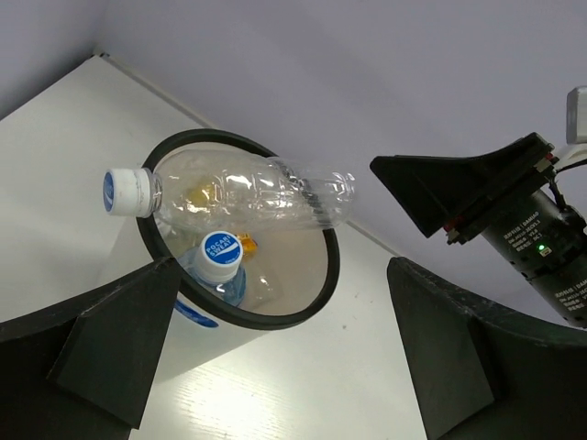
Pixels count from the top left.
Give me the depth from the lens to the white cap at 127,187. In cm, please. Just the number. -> 21.0
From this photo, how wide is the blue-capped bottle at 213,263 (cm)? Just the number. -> 3.9
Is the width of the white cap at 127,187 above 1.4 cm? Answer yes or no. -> Yes.
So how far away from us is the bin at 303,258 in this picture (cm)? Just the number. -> 37.2
